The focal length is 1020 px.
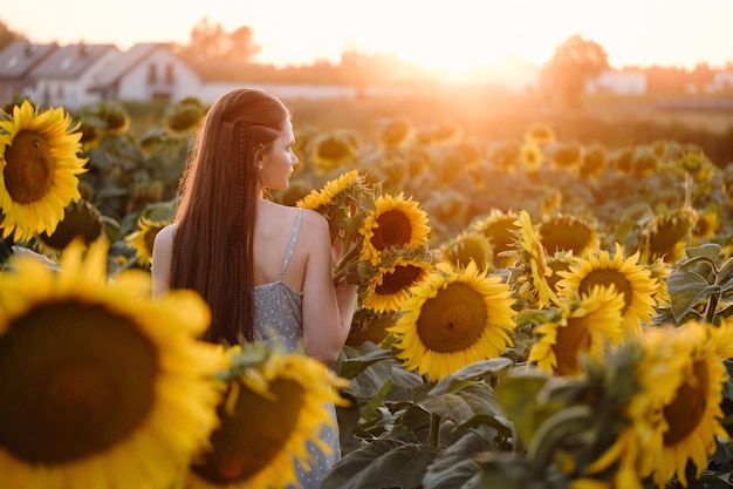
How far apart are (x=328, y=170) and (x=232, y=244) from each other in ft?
19.5

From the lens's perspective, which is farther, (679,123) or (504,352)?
(679,123)

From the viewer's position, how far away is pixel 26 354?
106cm

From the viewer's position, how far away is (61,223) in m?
3.94

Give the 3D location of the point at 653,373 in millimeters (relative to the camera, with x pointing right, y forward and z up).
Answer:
(292, 1039, -131)

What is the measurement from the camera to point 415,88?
163 ft

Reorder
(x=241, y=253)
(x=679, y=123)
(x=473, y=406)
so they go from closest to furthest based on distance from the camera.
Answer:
(x=473, y=406)
(x=241, y=253)
(x=679, y=123)

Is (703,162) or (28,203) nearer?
(28,203)

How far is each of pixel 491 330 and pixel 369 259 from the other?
41 centimetres

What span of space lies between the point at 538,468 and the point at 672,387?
183 mm

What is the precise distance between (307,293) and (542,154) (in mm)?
8898

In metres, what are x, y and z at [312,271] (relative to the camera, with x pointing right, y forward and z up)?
(-0.13, 2.45, -0.06)

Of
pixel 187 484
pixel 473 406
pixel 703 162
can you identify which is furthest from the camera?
pixel 703 162

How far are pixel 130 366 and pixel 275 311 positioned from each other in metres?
1.39

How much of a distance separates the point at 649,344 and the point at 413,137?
9.30 meters

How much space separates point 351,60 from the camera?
1455 inches

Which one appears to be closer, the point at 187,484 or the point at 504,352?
the point at 187,484

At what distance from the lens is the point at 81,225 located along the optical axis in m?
3.97

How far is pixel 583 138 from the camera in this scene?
20734 millimetres

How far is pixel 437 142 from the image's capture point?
35.4 ft

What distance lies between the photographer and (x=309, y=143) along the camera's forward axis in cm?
848

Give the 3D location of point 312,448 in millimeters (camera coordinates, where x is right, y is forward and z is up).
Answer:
(-124, 2334, -466)

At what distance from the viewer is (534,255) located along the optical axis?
2168 millimetres
